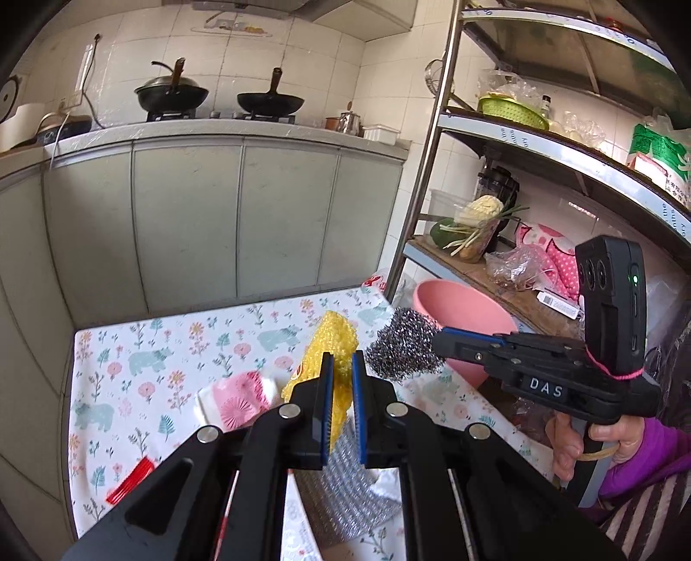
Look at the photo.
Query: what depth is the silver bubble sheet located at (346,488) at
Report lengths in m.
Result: From the lens, the silver bubble sheet located at (346,488) is about 0.194m away.
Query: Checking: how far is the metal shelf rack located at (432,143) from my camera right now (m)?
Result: The metal shelf rack located at (432,143) appears at a camera distance of 0.617m.
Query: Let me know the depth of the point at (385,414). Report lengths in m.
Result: The camera sees the point at (385,414) at a depth of 0.078m.
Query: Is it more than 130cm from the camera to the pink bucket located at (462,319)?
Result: No.
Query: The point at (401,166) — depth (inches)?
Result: The distance between the lens and the point at (401,166) is 46.7in.
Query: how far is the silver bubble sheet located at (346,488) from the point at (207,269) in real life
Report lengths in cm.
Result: Taking depth into account, the point at (207,269) and the silver bubble sheet located at (346,488) are 95.7cm apart.
